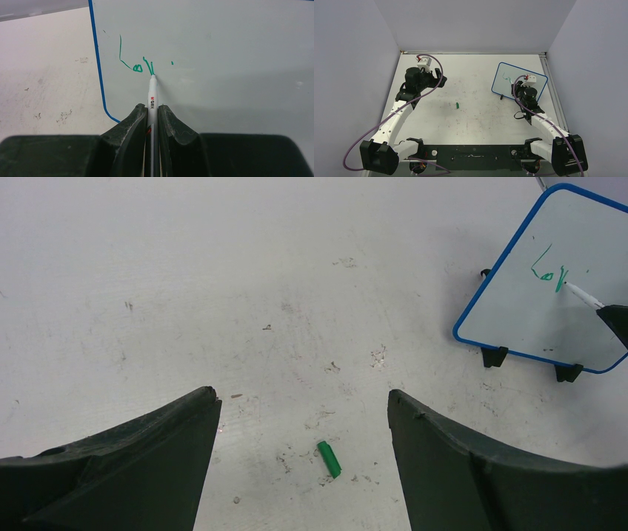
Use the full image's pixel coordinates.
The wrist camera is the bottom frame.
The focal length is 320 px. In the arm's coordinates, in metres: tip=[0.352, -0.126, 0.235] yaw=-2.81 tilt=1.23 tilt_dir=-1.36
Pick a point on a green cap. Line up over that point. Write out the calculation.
Green cap: at (329, 458)
Going straight down, the gripper lands at: (245, 435)
Offset right in the picture ≈ 0.096 m
Offset up in the picture ≈ -0.023 m
Picture right, in the arm's axes = (cos(yaw), sin(yaw)) = (cos(-2.81), sin(-2.81)) = (-0.946, -0.326)
Picture up, in the arm's axes = (-sin(yaw), cos(yaw)) = (0.326, -0.946)
Move = offset right × picture right + offset up × picture up = 0.096 × (-0.946, -0.326) + (-0.023) × (0.326, -0.946) = (-0.098, -0.010) m
Target = tip + move = (0.352, -0.126) + (-0.098, -0.010) = (0.254, -0.136) m
Distance to move = √((-0.098)² + (-0.010)²) = 0.099 m
Lined up before moving (within 0.02 m)? 0.099 ≥ 0.02, so no
